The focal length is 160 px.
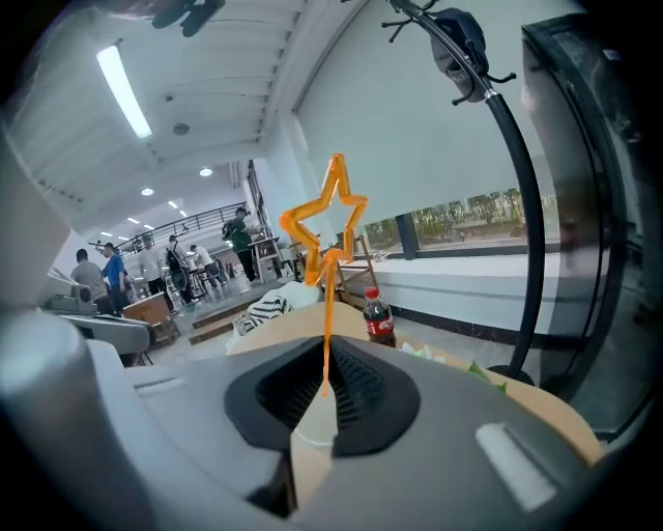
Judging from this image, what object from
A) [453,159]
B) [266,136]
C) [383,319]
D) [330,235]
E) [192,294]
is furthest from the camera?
[192,294]

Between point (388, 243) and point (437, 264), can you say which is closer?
point (437, 264)

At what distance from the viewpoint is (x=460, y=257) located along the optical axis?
0.787 metres

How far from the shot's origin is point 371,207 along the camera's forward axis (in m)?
1.232

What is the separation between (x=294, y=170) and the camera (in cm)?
173.1

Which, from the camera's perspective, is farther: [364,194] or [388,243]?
[388,243]

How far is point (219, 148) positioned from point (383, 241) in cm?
301.6

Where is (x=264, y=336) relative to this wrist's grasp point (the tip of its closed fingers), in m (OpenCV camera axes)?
(-0.242, 0.255, 0.420)

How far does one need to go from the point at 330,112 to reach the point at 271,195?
1952 mm

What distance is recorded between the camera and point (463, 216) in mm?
765

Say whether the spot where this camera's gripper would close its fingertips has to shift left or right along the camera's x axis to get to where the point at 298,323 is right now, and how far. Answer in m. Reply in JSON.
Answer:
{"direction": "left", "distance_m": 0.115}

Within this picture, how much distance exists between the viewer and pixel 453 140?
57.1 cm

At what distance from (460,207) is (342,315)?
0.936m

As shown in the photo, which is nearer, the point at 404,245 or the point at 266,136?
the point at 404,245

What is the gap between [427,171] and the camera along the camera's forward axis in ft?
2.510

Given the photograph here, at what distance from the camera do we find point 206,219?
494.5cm

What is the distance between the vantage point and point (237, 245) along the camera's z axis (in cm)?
265.6

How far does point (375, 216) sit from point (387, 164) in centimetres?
41.4

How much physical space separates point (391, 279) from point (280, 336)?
2.607 ft

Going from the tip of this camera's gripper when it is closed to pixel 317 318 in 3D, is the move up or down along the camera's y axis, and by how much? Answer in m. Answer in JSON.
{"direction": "down", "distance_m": 0.190}

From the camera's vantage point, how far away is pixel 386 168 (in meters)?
0.981

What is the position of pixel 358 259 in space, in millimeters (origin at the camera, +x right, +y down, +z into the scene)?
(319, 44, 1693)

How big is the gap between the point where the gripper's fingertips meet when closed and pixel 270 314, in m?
1.105

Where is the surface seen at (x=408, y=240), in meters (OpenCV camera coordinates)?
(0.577, -0.115, 1.064)

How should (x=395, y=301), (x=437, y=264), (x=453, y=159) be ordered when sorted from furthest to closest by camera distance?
(x=395, y=301), (x=437, y=264), (x=453, y=159)

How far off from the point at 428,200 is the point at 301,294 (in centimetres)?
107.8

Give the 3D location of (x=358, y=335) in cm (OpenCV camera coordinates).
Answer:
(8.1, 22.4, 40.3)
